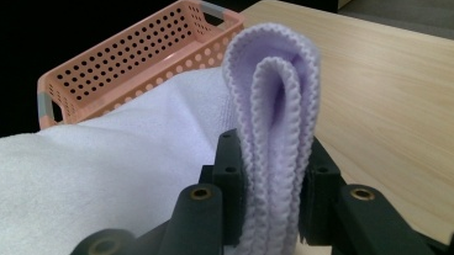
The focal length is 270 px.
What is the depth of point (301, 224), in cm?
8.3
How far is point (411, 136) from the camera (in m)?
0.268
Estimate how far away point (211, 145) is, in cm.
13.4
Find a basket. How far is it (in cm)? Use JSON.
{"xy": [173, 43], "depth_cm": 52.9}
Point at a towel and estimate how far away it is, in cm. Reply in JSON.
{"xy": [91, 175], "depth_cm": 11.1}
